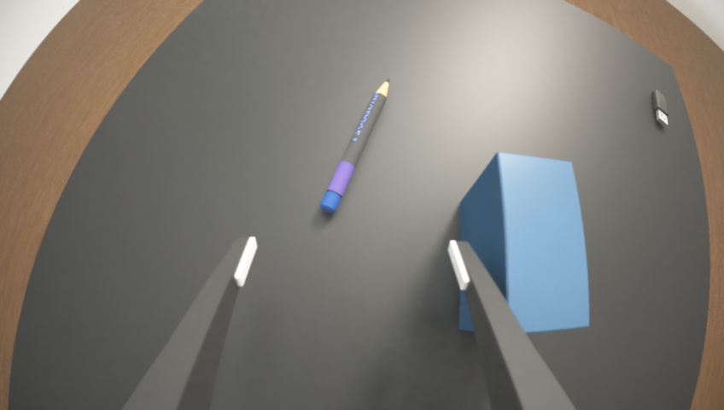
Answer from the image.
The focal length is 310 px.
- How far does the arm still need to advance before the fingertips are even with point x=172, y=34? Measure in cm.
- 19.0 centimetres
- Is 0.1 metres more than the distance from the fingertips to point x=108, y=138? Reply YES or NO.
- NO
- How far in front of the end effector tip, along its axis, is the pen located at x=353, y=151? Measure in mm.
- 65 millimetres
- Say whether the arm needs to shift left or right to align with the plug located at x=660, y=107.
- Right
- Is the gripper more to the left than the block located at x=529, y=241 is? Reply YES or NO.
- YES
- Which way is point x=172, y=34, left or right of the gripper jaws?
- Left
